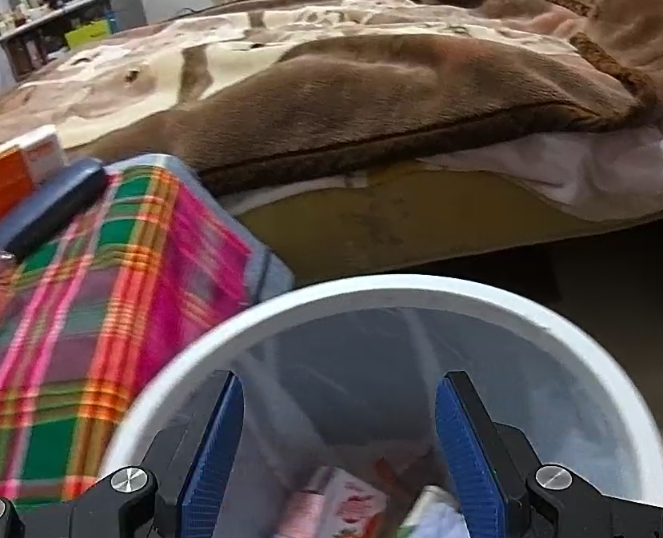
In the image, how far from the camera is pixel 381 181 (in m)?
0.612

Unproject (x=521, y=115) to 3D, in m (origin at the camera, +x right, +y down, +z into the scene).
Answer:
(0.225, -0.182, 0.535)

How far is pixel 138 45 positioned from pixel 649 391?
1629 millimetres

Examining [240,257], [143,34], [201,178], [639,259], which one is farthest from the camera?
[143,34]

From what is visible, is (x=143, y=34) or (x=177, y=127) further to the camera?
(x=143, y=34)

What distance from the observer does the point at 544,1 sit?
868 mm

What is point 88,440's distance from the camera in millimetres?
211

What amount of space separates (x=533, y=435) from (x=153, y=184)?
355mm

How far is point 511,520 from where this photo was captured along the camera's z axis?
69 mm

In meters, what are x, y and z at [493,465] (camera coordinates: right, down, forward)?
(0.029, 0.036, 0.081)

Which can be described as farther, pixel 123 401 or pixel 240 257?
pixel 240 257

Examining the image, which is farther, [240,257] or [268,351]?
[240,257]

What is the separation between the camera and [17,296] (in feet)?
1.042

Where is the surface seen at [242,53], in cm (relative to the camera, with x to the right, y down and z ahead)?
(-16.6, -40.2, 84.7)

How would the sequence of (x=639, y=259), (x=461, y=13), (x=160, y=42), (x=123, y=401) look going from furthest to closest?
(x=160, y=42), (x=461, y=13), (x=639, y=259), (x=123, y=401)

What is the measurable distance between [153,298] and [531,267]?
2.693ft

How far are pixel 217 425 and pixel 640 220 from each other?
0.734m

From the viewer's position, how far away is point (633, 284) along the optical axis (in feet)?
2.815

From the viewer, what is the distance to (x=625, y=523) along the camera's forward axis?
66 millimetres

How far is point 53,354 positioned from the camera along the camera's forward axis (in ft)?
0.852

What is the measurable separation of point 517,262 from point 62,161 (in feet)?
2.760

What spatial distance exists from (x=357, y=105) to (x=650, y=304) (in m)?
0.681

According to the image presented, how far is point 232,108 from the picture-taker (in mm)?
613
